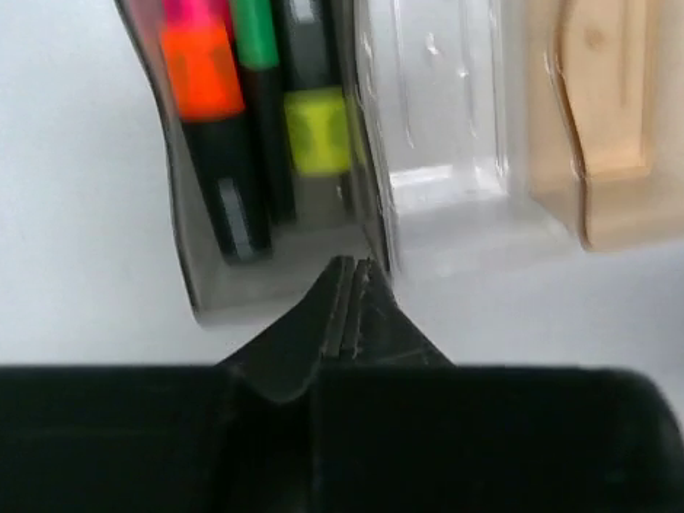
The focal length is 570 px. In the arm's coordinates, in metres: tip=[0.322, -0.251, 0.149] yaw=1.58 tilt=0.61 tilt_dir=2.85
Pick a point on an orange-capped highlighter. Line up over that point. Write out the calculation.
Orange-capped highlighter: at (200, 59)
Spot straight below the gripper: (314, 165)
Gap right in the picture ≈ -0.045 m
Gap up in the picture ≈ 0.048 m
Picture right, in the arm's axes = (cos(yaw), sin(yaw)) = (cos(1.58), sin(1.58)) = (-0.009, 1.000)
Picture up, in the arm's axes = (-sin(yaw), cos(yaw)) = (-1.000, -0.009)
Move = gap right · picture right + gap up · picture up = -0.045 · (-0.009, 1.000) + 0.048 · (-1.000, -0.009) = (-0.048, -0.045) m
Target = tip + move = (0.322, -0.251) + (-0.048, -0.045) = (0.274, -0.296) m
Distance to move = √((-0.048)² + (-0.045)²) = 0.066 m
Lined up already (within 0.02 m)? 0.066 ≥ 0.02, so no
